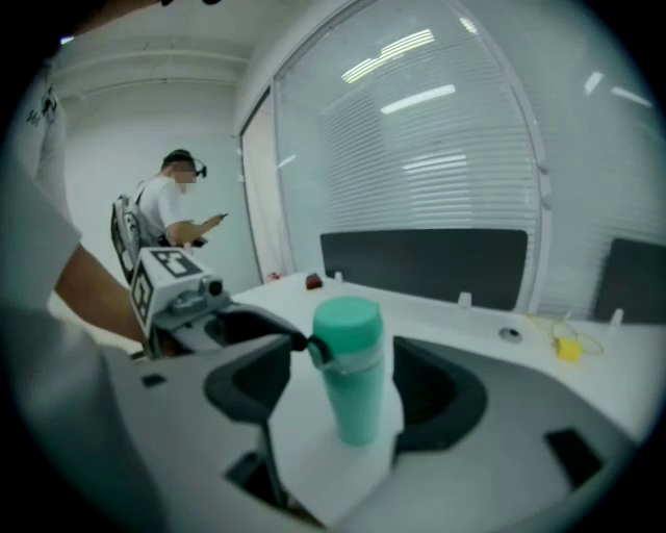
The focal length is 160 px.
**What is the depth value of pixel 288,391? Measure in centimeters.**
25.3 centimeters.

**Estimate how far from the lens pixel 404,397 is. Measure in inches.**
2.8 inches.

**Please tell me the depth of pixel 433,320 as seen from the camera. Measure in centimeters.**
40.0 centimeters.

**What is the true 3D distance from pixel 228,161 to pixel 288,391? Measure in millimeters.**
2206 millimeters.

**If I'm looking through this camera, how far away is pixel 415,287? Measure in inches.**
20.4 inches.

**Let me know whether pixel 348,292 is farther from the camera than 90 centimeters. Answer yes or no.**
No.

